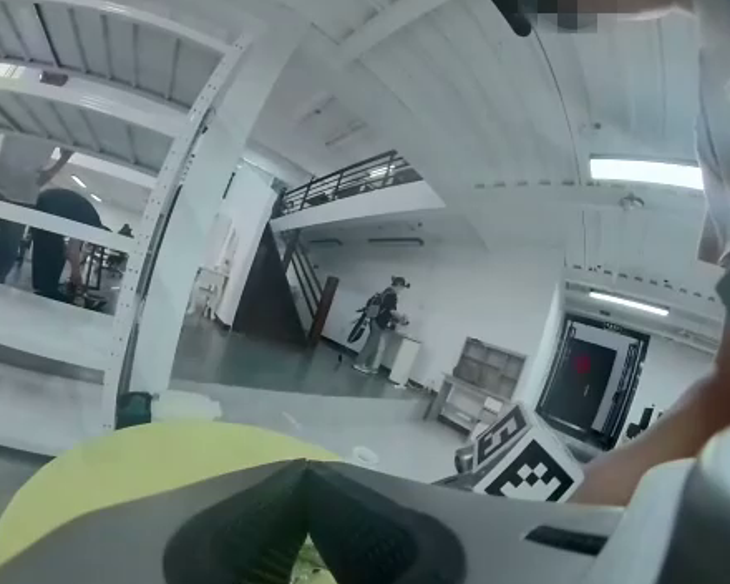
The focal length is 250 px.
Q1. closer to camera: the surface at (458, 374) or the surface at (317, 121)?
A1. The surface at (458, 374)

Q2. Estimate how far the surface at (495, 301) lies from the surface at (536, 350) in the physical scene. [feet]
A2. 3.0 feet

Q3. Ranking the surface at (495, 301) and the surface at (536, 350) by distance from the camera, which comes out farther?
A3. The surface at (495, 301)

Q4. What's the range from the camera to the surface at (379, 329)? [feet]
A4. 12.7 feet

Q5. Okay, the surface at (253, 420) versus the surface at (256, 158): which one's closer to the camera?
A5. The surface at (253, 420)

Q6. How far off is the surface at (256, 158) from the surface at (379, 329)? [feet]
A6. 21.7 feet

